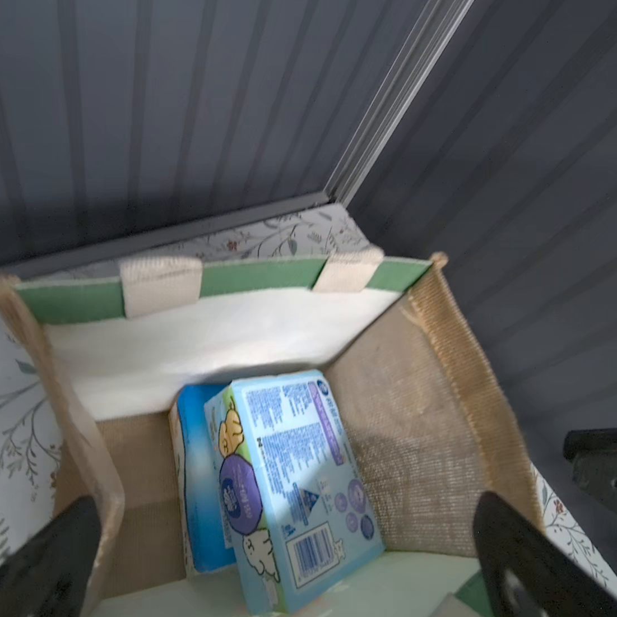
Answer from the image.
Which item is closer to the fingertips of the robot's gripper, the light blue tissue pack at pixel (298, 515) or the bright blue tissue pack at pixel (208, 548)?
Answer:
light blue tissue pack
The bag at pixel (361, 317) stays where it is. Does the bright blue tissue pack at pixel (208, 548) need to be moved left or right to reach it?
Answer:
right
The bag at pixel (361, 317) won't move. To reach it, does the bright blue tissue pack at pixel (208, 548) go up or down in the image?
Answer:
up
Advancing 40cm: do the gripper fingertips stop short of the bag at pixel (361, 317)? Write 1 for yes and 0 for no.
Answer:
0
